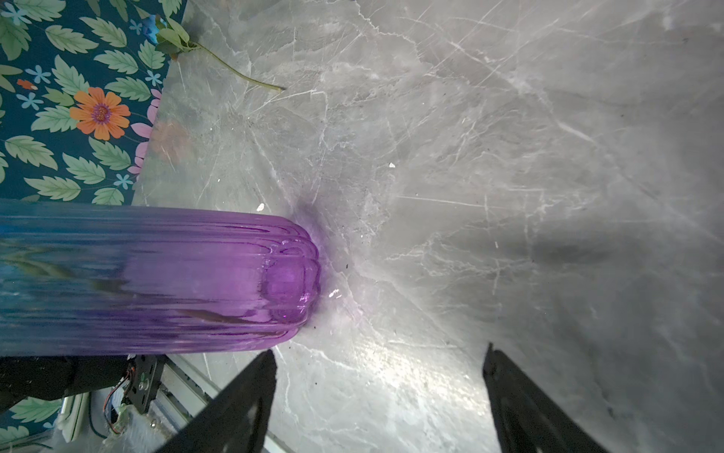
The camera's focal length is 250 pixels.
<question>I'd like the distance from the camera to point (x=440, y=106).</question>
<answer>about 198 mm</answer>
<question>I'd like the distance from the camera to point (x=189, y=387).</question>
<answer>about 304 mm</answer>
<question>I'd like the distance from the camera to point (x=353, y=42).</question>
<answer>about 266 mm</answer>
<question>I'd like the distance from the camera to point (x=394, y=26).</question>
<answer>about 239 mm</answer>
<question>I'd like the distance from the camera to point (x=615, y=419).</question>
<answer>about 118 mm</answer>
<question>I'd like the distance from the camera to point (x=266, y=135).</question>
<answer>about 321 mm</answer>
